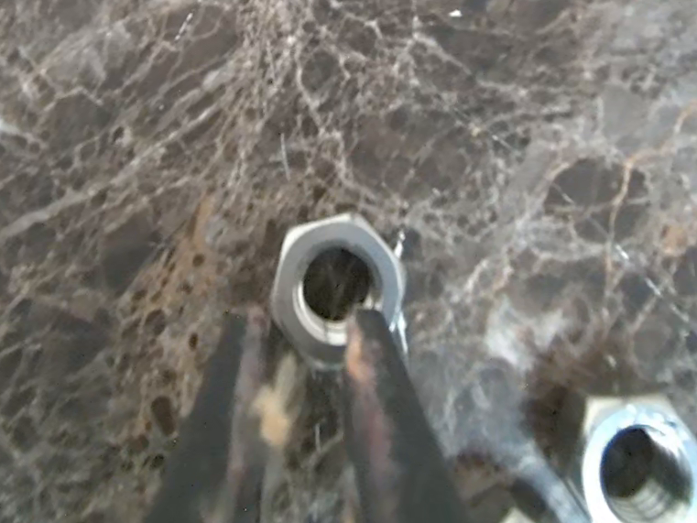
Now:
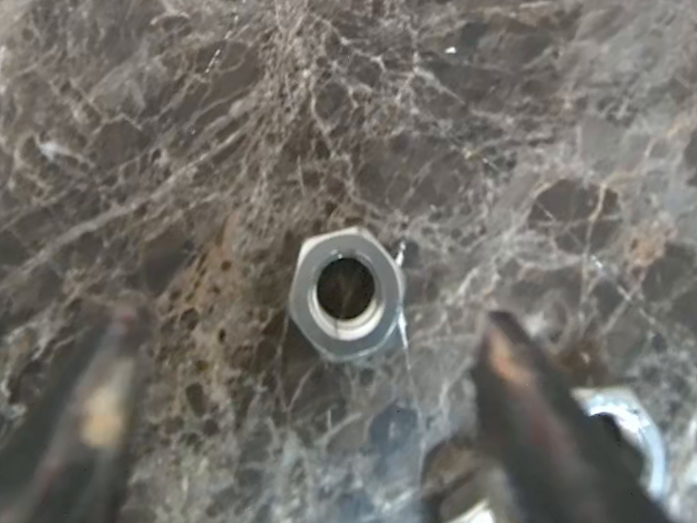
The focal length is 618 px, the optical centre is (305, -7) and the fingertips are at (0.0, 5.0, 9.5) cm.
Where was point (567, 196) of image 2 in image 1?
[587, 177]
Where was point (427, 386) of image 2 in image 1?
[430, 396]
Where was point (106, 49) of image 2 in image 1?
[61, 14]
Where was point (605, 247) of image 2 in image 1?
[632, 235]
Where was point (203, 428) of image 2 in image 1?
[171, 448]
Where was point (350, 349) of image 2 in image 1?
[341, 355]
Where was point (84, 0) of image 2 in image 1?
out of view
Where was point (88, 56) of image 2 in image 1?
[40, 21]
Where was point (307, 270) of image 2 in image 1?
[291, 264]
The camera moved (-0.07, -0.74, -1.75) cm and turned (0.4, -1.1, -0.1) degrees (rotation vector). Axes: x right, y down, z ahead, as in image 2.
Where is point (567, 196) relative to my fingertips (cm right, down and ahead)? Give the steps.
Same point in image 1: (587, 177)
Lens distortion: small
With the camera's turn undone = (587, 177) rotated by (-0.4, 1.1, 0.1) degrees = (602, 184)
Disparity in x = 602 - 567 = 35 px
Pixels from centre = 602 - 305 = 297 px
Depth = (focal length × move right - pixels from centre × move ahead) / disparity = (618 × (-0.07) - 297 × (-1.75)) / 35 = (-43.26 - (-519.75)) / 35 = 476.49 / 35 = 13.6 cm
Right of the camera ≈ 5.8 cm
Down from the camera ≈ 4.2 cm
From the fingertips = (right, down, depth) - fingertips = (5.8, 4.2, 13.6) - (0.0, 5.0, 9.5) = (5.8, -0.8, 4.1) cm
Would the fingertips close on that exact spot? no
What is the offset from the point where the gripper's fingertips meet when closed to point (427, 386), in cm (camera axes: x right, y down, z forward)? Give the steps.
Same point in image 1: (430, 396)
Lens distortion: small, but non-square pixels can throw off triangulation
Estimated depth ≈ 12.6 cm
Right of the camera ≈ 2.5 cm
Down from the camera ≈ 7.5 cm
From the fingertips = (right, down, depth) - fingertips = (2.5, 7.5, 12.6) - (0.0, 5.0, 9.5) = (2.5, 2.5, 3.1) cm
Would the fingertips close on that exact spot? no
